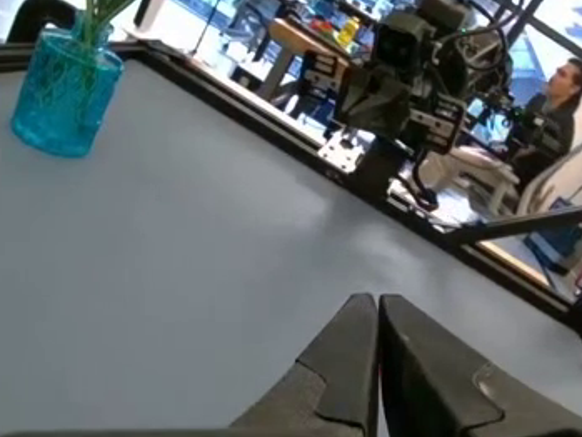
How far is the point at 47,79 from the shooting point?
1.398 ft

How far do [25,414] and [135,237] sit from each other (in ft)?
0.578

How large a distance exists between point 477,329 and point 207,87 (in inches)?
19.07

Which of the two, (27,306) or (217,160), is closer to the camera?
(27,306)

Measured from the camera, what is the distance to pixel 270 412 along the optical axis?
6.2 cm

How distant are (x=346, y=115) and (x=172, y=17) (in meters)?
4.132

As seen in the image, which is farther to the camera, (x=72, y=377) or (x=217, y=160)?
(x=217, y=160)

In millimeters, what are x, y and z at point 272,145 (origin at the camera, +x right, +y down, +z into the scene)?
(-24, -100, 751)

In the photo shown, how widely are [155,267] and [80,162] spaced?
132 millimetres

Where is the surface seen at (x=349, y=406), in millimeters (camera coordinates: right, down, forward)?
(7, 22, 62)

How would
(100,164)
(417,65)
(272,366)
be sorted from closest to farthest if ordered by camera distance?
(272,366)
(100,164)
(417,65)

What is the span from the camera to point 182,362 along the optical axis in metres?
0.323

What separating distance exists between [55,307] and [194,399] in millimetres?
93

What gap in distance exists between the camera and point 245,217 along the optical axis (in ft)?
1.737

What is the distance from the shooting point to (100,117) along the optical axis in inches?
18.20

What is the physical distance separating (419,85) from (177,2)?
4.140 meters

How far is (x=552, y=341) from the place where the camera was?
2.225ft

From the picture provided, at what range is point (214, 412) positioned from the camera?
301mm

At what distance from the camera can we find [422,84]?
0.566 metres

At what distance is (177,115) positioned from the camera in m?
0.663

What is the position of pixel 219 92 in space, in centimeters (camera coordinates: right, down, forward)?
(-10.0, -17.8, 77.8)

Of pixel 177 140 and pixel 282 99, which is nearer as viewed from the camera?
pixel 177 140

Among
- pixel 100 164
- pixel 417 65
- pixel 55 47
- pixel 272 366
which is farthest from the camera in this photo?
pixel 417 65
